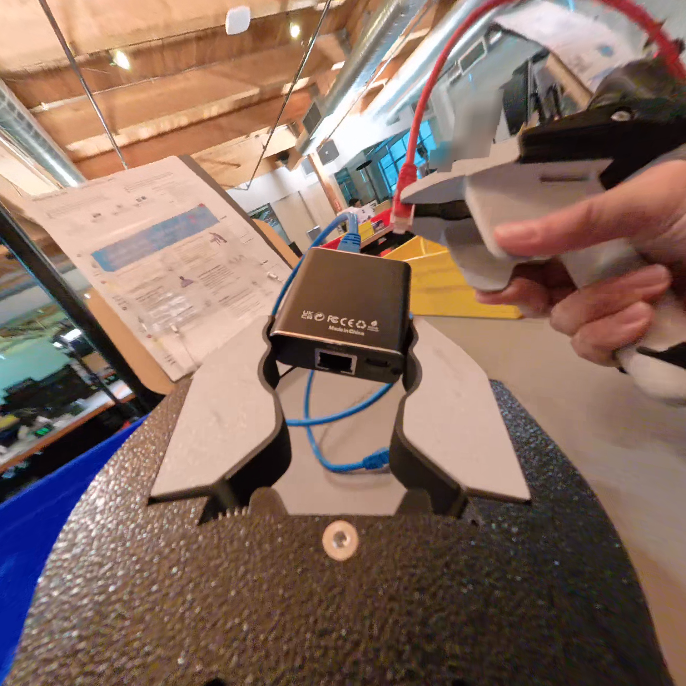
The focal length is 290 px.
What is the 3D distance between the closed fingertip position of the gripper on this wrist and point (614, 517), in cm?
16.9

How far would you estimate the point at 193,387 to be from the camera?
8.6 centimetres

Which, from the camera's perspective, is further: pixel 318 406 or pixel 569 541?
pixel 318 406

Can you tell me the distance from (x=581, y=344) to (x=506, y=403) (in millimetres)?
92

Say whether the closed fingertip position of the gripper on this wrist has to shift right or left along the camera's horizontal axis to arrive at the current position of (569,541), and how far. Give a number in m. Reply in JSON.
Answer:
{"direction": "right", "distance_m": 0.042}

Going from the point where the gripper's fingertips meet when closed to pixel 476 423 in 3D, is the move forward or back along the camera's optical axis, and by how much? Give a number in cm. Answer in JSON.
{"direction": "back", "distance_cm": 6.8}

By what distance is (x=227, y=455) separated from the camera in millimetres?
67

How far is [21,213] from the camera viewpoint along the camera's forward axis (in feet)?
11.071

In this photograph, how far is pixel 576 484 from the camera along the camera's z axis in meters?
0.062

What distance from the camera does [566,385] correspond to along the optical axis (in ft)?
0.746

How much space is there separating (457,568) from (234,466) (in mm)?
47

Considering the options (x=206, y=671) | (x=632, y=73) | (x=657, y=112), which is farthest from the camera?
(x=632, y=73)

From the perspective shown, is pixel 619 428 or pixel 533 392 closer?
pixel 619 428

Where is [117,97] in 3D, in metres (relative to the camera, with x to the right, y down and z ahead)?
(-2.610, -2.842, 3.335)

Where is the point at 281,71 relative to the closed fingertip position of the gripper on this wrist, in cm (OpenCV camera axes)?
(-88.4, -386.2, 396.4)

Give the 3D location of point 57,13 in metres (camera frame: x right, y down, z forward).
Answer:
(-2.176, -2.514, 2.195)

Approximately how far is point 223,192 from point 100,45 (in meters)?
3.303

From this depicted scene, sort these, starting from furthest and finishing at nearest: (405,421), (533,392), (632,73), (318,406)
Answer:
1. (318,406)
2. (533,392)
3. (632,73)
4. (405,421)

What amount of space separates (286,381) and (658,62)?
51.3 centimetres

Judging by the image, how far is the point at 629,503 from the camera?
147 mm

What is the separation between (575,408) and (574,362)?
5.6cm

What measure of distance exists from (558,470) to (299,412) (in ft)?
1.164

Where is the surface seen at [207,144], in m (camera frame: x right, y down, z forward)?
(-2.267, -3.328, 4.825)

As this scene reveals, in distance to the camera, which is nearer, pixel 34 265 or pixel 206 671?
pixel 206 671

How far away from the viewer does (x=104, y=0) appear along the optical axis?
7.557 feet

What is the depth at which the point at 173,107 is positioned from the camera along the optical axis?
141.59 inches

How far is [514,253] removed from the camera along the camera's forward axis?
0.418ft
